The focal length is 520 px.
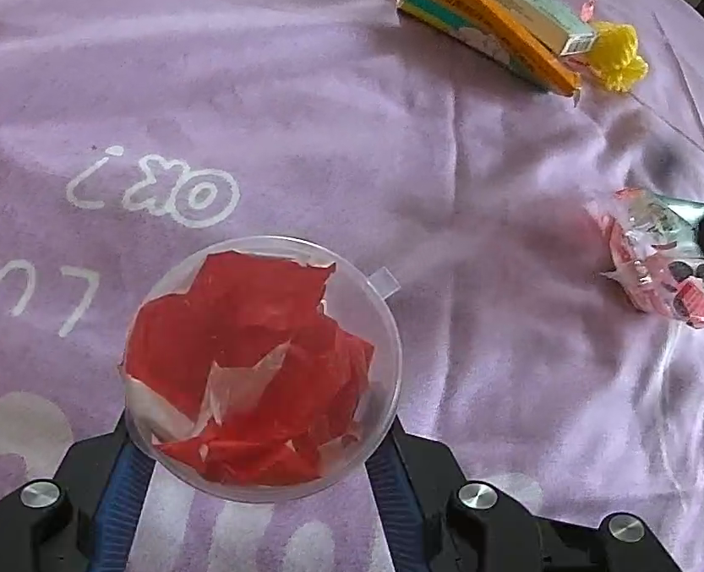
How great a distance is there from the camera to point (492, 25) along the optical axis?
0.784 ft

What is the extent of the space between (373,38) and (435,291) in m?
0.142

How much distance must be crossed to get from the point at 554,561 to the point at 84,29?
25.5 cm

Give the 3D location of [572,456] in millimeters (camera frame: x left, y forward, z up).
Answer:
(-88, 182, -66)

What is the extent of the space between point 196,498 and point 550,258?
17.2 centimetres

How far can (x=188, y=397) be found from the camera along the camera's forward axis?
9.5cm

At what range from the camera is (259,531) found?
141mm

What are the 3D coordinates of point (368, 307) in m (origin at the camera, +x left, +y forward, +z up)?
(-0.003, 0.111, -0.005)

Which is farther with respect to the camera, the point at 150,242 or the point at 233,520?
the point at 150,242

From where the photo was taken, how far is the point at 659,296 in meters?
0.208

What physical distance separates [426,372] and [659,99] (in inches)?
12.31

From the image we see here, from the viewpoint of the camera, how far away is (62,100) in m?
0.175

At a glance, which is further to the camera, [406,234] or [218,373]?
[406,234]

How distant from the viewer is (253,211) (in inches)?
7.19

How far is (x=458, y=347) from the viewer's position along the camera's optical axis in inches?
7.35

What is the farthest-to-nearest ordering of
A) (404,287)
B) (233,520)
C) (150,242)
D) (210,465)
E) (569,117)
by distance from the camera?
(569,117) > (404,287) > (150,242) > (233,520) > (210,465)

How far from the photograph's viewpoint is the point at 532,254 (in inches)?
8.52

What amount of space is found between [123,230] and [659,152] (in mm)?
322

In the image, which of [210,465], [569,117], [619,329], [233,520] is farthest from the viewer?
[569,117]

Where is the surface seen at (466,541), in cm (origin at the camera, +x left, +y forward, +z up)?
(-2.0, 7.5, -4.1)

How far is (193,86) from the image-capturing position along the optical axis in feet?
0.652

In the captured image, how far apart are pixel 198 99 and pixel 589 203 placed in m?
0.194

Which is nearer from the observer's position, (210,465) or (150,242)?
(210,465)
